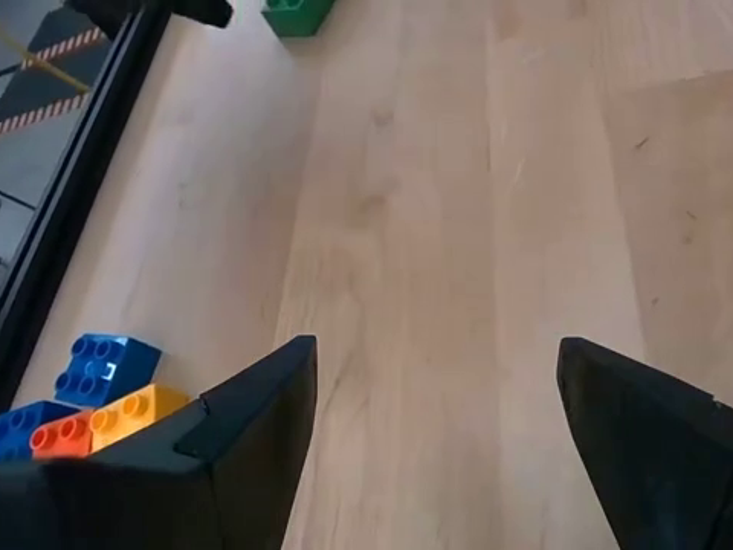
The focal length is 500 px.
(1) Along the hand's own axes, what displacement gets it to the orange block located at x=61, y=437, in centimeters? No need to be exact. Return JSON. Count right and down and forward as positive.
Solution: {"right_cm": -15, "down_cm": 7, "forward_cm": 7}
